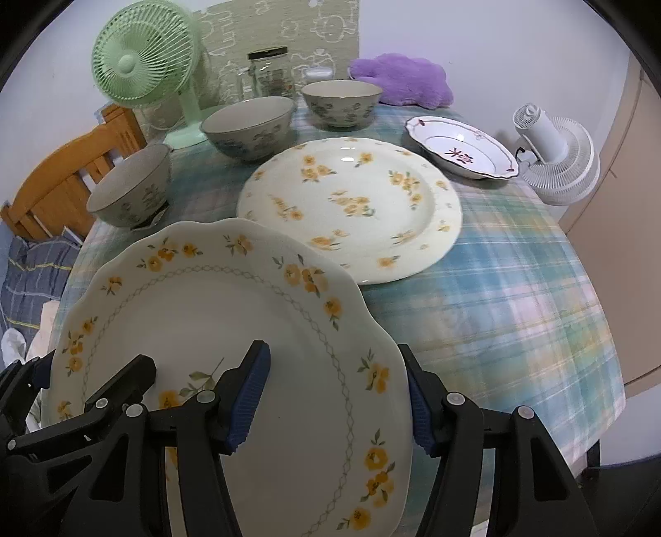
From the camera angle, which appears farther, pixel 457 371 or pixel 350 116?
pixel 350 116

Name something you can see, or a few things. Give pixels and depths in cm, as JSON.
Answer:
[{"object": "plaid tablecloth", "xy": [496, 298], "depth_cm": 19.3}, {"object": "round yellow-flowered plate", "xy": [351, 207], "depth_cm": 24.5}]

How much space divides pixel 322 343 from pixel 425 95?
0.549m

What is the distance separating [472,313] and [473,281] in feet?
0.107

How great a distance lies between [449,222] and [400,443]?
6.99 inches

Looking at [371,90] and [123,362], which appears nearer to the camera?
[123,362]

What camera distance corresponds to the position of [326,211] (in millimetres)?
242

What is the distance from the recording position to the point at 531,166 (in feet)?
1.535

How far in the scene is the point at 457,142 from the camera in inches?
12.99

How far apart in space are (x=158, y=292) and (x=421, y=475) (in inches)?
8.19

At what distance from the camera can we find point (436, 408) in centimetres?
7.2

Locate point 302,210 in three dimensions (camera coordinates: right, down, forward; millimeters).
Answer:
(-26, -70, 240)

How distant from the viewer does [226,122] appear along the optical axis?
0.940ft

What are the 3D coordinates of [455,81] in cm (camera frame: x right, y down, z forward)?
(31.9, -51.0, 43.2)

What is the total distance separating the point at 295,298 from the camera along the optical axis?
0.408 ft

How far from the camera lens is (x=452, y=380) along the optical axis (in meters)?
0.160

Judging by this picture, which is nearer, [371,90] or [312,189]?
[312,189]

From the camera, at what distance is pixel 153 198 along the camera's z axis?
22.1cm
